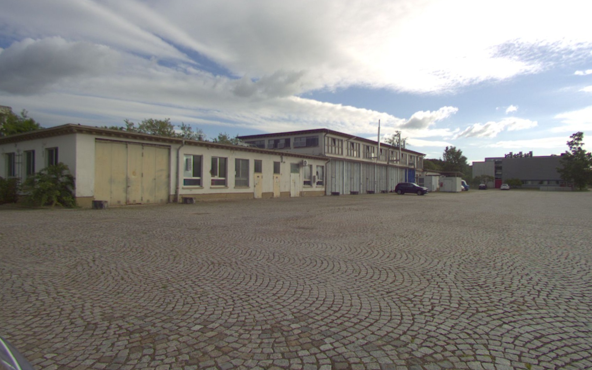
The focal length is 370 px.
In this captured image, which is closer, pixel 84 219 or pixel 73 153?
pixel 84 219

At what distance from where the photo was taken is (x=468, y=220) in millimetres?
13948

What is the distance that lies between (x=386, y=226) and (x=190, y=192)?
56.5 feet

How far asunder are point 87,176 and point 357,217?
14.6 metres

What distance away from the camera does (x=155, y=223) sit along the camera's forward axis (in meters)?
12.4

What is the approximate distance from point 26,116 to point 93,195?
5322 centimetres

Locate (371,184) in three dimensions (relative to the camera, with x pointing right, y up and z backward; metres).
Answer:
(10.88, 0.02, -52.81)

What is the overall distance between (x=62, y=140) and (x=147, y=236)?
14430mm

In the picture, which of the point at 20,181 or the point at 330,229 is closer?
the point at 330,229

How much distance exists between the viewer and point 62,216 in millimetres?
15489

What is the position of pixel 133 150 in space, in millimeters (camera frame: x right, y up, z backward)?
(-9782, 2037, -22248)

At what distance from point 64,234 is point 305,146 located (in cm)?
3348

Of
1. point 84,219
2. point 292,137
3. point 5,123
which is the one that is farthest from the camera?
point 5,123

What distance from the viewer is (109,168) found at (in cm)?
2102

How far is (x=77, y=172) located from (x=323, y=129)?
26003 millimetres

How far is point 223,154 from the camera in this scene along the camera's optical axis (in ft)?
92.2

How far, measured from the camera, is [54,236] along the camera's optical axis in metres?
9.94

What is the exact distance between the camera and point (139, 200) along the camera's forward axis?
74.0 feet

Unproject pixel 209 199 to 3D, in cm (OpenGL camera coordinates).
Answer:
(-631, -101, -2704)

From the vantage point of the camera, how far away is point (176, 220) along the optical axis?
13.3m

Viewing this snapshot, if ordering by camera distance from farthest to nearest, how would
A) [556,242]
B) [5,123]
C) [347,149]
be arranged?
[5,123], [347,149], [556,242]

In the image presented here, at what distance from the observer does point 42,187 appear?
1818 centimetres

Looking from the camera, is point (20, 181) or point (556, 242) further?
point (20, 181)
